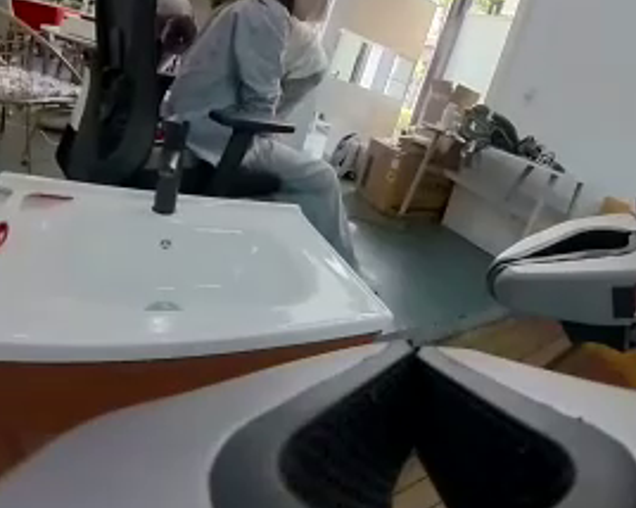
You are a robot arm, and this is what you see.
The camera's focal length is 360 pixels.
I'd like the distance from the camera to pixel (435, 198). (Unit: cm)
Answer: 278.9
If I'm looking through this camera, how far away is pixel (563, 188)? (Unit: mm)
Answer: 1832
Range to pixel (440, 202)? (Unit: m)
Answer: 2.832
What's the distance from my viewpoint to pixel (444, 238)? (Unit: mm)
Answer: 2585
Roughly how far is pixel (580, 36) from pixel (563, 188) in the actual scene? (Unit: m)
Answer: 1.236
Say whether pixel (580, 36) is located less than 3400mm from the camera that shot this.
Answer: Yes
